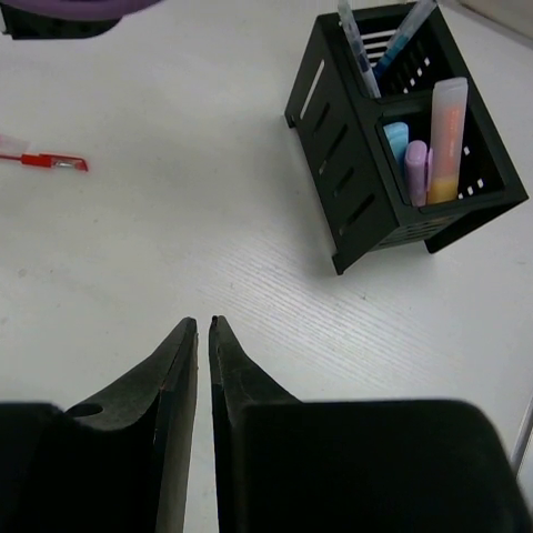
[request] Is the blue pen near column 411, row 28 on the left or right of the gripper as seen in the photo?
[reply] Right
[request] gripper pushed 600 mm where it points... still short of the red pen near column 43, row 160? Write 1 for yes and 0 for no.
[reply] 0
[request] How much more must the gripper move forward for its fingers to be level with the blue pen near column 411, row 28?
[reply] Approximately 299 mm
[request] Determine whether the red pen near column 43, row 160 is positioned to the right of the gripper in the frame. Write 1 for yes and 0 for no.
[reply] 0
